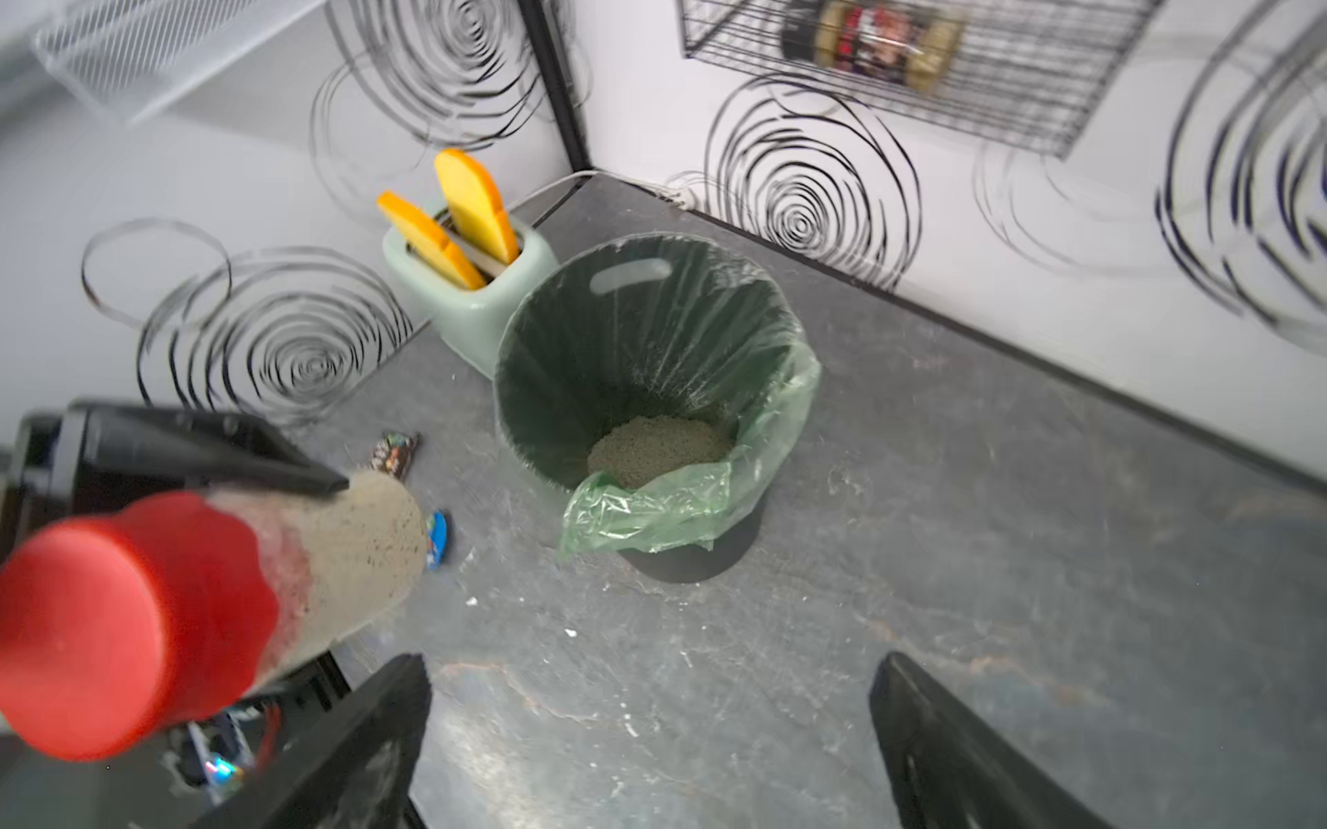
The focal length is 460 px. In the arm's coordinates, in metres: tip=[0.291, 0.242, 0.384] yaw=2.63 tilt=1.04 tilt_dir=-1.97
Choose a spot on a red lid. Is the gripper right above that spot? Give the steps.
Red lid: pixel (135, 594)
Spot straight below the gripper: (731, 716)
Offset right in the picture: about -0.140 m
Offset up in the picture: about 0.018 m
Picture right, in the arm's axes = (cos(yaw), sin(yaw)) = (cos(2.63), sin(2.63)) = (-0.872, 0.490)
Picture up, in the arm's axes = (-sin(yaw), cos(yaw)) = (-0.490, -0.872)
Move = offset right * picture right + offset up * picture up = -0.140 * (-0.872, 0.490) + 0.018 * (-0.490, -0.872) = (0.113, -0.084) m
New position = tip + move = (0.291, 0.242) + (0.113, -0.084) = (0.404, 0.158) m
Distance to move = sqrt(0.113^2 + (-0.084)^2) = 0.141 m
Lined up (within 0.02 m)? 0.141 >= 0.02, so no
